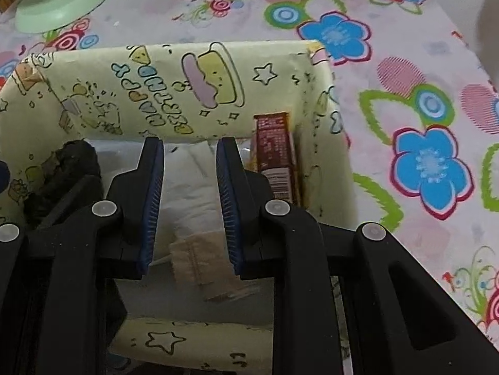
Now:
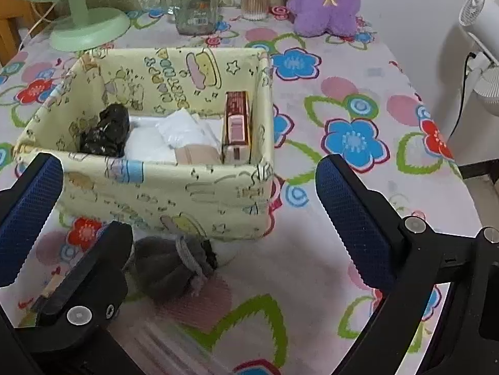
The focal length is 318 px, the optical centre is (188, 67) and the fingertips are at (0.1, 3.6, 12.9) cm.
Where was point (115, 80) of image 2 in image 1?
[74, 97]
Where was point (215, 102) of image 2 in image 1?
[235, 125]
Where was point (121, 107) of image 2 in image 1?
[84, 145]
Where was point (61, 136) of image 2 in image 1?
out of view
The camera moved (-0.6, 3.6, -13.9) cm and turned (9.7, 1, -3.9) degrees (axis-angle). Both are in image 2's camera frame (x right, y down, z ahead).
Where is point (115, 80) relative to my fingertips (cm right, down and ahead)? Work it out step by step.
Same point in image 1: (74, 97)
Lens distortion: small
Without the rotation = (74, 97) rotated by (-9.7, -1, 3.9) degrees = (61, 145)
Disparity in y = 145 - 80 = 65 px
Pixels from centre = 145 - 67 = 78 px
Depth = (focal length × move down - pixels from centre × move ahead) / disparity = (318 × 3.6 - 78 × (-13.9)) / 65 = (1144.8 - (-1084.2)) / 65 = 2229 / 65 = 34.3 cm
Right of the camera = (x - centre x) × depth / focal length = (115 - 188) × 34.3 / 318 = -7.9 cm
Down from the camera = (y - centre y) × depth / focal length = (80 - 67) × 34.3 / 318 = 1.4 cm
From the fingertips = (right, down, depth) - fingertips = (-7.9, 1.4, 34.3) - (0.1, 3.6, 12.9) = (-8.0, -2.2, 21.4) cm
Is that point where the fingertips would close? no
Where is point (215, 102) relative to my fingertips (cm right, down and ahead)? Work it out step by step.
Same point in image 1: (235, 125)
Lens distortion: small
Without the rotation = (235, 125) rotated by (-9.7, -1, 3.9) degrees = (225, 186)
Disparity in y = 186 - 102 = 84 px
Pixels from centre = 186 - 67 = 119 px
Depth = (focal length × move down - pixels from centre × move ahead) / disparity = (318 × 3.6 - 119 × (-13.9)) / 84 = (1144.8 - (-1654.1)) / 84 = 2798.9 / 84 = 33.3 cm
Right of the camera = (x - centre x) × depth / focal length = (215 - 188) × 33.3 / 318 = 2.8 cm
Down from the camera = (y - centre y) × depth / focal length = (102 - 67) × 33.3 / 318 = 3.7 cm
From the fingertips = (right, down, depth) - fingertips = (2.8, 3.7, 33.3) - (0.1, 3.6, 12.9) = (2.7, 0.1, 20.4) cm
Is that point where the fingertips would close? no
